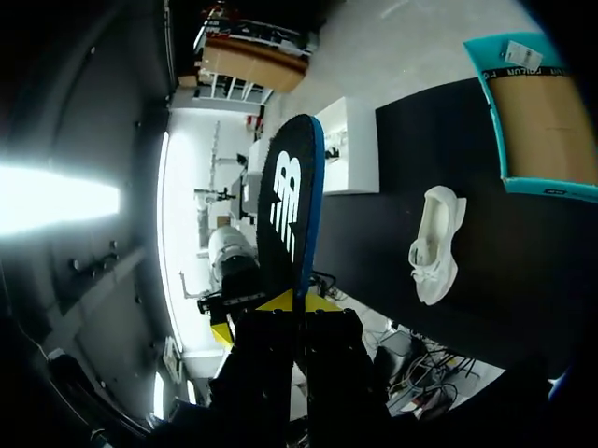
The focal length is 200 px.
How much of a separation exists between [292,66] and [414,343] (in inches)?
151.52

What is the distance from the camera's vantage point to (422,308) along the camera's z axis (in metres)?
0.436

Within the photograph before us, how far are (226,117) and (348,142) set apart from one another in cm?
482.4

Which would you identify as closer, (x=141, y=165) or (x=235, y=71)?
(x=235, y=71)

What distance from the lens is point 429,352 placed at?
2.744ft

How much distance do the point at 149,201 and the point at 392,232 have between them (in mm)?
4963

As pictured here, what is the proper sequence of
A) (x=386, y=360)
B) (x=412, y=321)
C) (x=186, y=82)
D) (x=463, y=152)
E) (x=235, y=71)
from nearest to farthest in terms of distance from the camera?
1. (x=463, y=152)
2. (x=412, y=321)
3. (x=386, y=360)
4. (x=235, y=71)
5. (x=186, y=82)

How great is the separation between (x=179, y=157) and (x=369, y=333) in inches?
195.39

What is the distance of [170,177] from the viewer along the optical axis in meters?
3.883

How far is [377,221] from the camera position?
2.019ft

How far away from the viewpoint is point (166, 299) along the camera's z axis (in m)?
3.931

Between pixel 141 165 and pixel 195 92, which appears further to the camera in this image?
pixel 195 92

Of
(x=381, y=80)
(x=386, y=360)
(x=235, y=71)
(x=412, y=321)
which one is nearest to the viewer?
(x=412, y=321)

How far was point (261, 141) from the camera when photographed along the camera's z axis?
169.1cm

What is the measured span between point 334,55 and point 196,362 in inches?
300.06

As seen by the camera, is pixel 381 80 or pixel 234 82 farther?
pixel 234 82

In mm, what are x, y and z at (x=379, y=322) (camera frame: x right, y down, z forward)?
(678, 879, 1438)

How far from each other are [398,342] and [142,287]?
17.654 ft

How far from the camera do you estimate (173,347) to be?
3.698 metres

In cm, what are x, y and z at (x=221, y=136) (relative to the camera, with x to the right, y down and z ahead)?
(-191.7, -203.3, 424.5)

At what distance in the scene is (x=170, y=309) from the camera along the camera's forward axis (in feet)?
13.010

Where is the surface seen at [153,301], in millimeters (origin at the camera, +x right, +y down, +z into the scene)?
(-3803, 2093, 3755)

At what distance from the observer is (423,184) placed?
1.493ft
